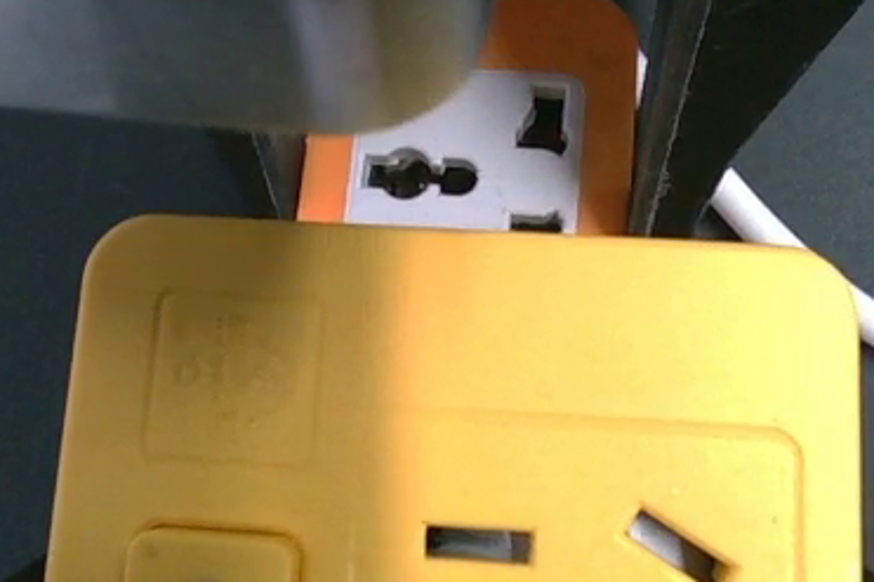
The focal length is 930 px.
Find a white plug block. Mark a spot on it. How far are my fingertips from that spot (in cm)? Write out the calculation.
Where the fingertips would meet: at (448, 574), depth ≈ 9.6 cm
White plug block: at (491, 163), depth ≈ 13.9 cm
Forward = object depth - fingertip depth = 13.9 - 9.6 = 4.3 cm
Right of the fingertips ≈ 0.7 cm
Down from the fingertips ≈ -4.7 cm
Distance = √(forward² + right² + down²) = √(4.3² + 0.7² + (-4.7)²) = 6.4 cm
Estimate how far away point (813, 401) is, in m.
0.073
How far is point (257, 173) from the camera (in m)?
0.133
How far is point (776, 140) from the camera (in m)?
0.172
